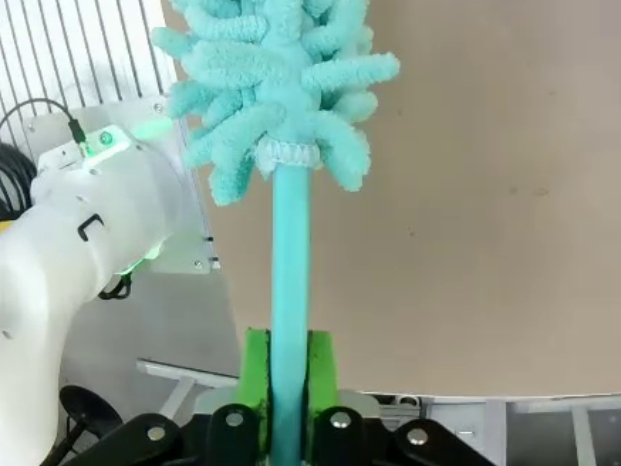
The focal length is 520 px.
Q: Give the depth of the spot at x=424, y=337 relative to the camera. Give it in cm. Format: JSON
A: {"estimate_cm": 46.9}
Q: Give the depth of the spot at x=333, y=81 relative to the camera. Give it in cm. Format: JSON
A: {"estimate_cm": 13.1}
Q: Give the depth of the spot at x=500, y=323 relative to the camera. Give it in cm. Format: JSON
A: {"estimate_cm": 43.7}
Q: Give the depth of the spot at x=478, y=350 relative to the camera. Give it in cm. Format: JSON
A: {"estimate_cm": 45.9}
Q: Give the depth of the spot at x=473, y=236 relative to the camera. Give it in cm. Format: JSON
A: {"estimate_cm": 40.6}
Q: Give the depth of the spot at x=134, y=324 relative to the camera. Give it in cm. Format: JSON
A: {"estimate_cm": 171.3}
